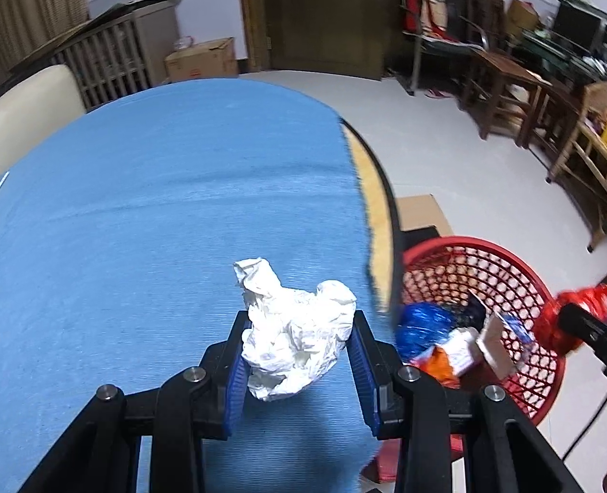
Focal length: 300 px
* **distance from camera to the spot at pixel 210,227:** 10.8 in.
* **the spot at pixel 448,230 camera depth:** 19.3 in.
* **sensor-to-spot at pixel 284,7 distance:** 70.0 in.
* **range to the spot at pixel 503,142:** 58.6 in.
* **the spot at pixel 100,194 camera distance:** 12.8 in.
